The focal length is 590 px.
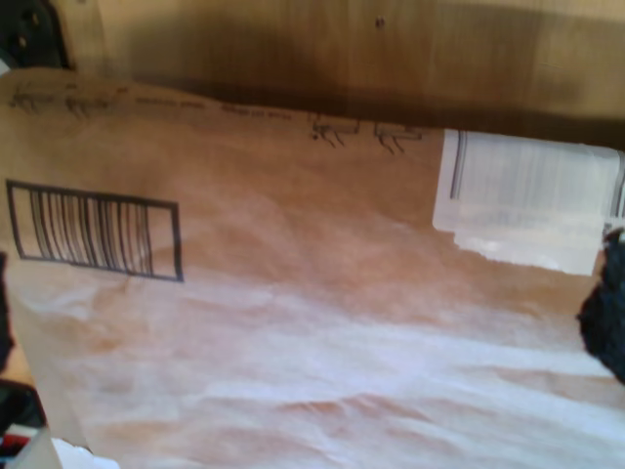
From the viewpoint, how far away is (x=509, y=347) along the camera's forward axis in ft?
0.80

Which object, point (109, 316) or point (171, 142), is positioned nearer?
point (171, 142)

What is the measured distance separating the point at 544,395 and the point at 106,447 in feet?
0.86

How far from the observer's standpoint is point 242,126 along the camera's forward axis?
222 mm

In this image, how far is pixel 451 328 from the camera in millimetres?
241

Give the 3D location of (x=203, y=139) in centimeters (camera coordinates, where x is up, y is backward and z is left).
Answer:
(3.7, -22.4, 4.0)

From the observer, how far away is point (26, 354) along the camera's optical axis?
0.34 meters

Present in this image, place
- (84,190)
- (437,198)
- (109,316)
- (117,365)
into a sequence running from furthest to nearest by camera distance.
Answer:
1. (117,365)
2. (109,316)
3. (84,190)
4. (437,198)

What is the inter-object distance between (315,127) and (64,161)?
10.0 centimetres

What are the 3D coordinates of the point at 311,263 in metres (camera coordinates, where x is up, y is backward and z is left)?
(-0.010, -0.230, 0.000)

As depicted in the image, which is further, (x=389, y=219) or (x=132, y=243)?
(x=132, y=243)

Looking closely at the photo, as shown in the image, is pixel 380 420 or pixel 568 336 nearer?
pixel 568 336

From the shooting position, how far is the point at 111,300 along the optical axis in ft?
0.88

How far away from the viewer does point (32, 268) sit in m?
0.26

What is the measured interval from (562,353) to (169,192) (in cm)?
16.7

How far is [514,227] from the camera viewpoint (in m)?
0.21

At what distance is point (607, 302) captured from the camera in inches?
8.61

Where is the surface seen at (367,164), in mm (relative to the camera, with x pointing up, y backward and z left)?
(27, -214, -21)

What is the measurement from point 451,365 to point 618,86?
0.472 feet

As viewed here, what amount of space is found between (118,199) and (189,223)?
3.0cm

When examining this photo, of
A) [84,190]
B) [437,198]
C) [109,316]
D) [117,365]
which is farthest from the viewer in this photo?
[117,365]

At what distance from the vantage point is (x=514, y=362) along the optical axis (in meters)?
0.25

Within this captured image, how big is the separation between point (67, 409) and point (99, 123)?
0.21 meters
